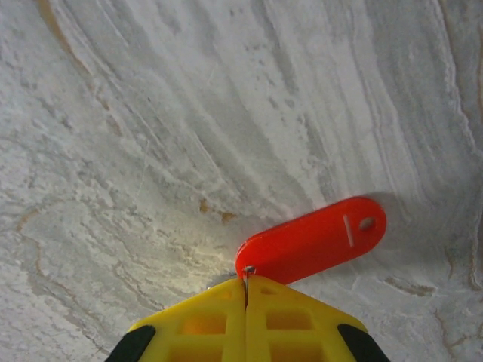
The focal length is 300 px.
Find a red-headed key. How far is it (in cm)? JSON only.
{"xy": [311, 240], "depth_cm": 9.1}
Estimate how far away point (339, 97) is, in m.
0.07
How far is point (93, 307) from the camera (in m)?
0.10
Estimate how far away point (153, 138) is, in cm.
7.3
